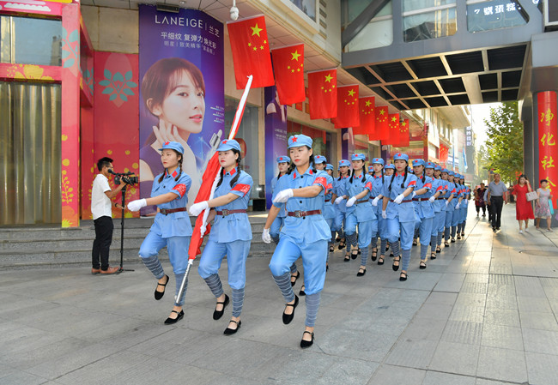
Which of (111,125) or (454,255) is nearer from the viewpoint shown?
(454,255)

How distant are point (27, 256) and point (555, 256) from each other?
11122mm

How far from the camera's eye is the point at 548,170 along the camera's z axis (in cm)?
1524

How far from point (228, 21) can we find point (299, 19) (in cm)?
250

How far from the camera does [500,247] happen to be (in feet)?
34.1

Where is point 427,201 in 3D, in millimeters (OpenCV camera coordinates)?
(2976, 189, 7879)

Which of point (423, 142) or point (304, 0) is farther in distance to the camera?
point (423, 142)

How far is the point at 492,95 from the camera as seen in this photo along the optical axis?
22625 mm

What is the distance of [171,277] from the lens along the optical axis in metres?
7.09

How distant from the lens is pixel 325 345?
12.5ft

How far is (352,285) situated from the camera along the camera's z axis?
626 centimetres

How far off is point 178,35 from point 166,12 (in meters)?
0.78

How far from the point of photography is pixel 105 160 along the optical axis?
23.7 feet

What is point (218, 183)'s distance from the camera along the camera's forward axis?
4.53m

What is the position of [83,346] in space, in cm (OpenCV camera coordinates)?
(-190, 150, 383)

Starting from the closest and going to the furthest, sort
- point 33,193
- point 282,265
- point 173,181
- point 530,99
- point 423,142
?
1. point 282,265
2. point 173,181
3. point 33,193
4. point 530,99
5. point 423,142

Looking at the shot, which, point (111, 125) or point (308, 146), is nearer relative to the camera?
point (308, 146)

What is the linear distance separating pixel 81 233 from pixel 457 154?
3088 inches

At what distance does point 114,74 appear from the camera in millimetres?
11781

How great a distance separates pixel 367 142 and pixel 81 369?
27885 mm

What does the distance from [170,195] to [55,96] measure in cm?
835

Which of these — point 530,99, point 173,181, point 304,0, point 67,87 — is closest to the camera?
point 173,181

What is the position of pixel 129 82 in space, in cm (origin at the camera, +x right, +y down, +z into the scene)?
(-450, -330, 1185)
